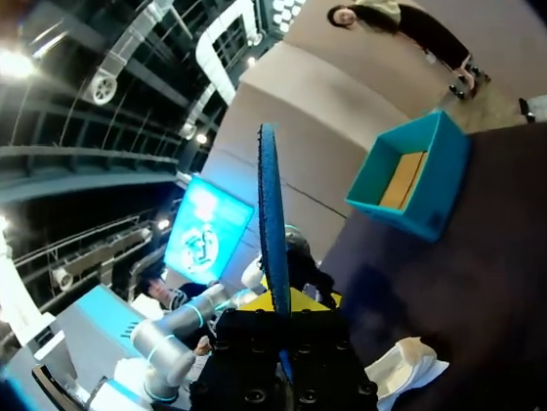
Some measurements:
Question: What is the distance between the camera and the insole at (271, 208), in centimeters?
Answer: 8.4

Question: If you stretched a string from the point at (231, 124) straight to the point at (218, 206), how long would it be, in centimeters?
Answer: 77.0

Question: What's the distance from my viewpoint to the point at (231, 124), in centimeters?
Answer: 179.5

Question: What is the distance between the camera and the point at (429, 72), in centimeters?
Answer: 122.9

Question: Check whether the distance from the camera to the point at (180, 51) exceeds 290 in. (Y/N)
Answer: N.

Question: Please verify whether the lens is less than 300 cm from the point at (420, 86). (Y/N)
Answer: Y.

